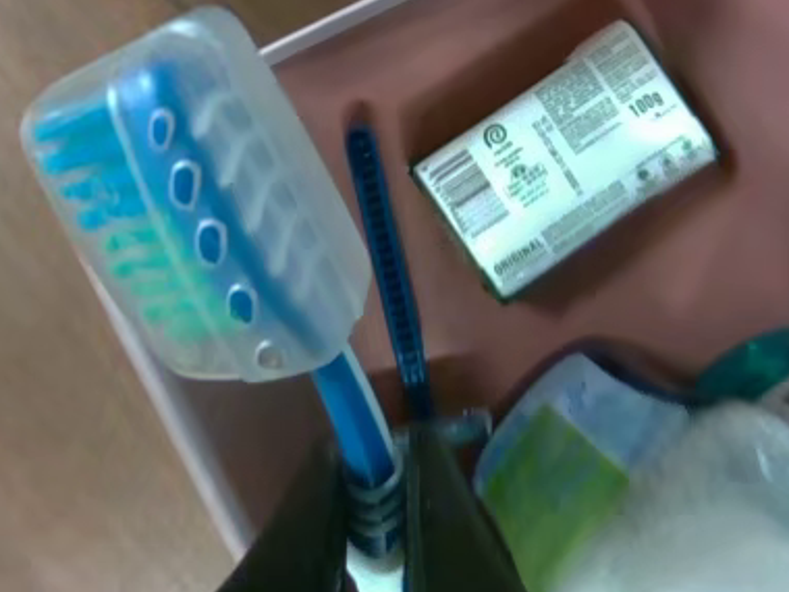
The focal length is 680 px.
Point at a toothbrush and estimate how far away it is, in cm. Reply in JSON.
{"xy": [185, 181], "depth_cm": 6.4}
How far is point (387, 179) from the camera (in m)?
0.244
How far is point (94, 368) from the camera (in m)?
0.242
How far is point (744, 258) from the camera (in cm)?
24.5
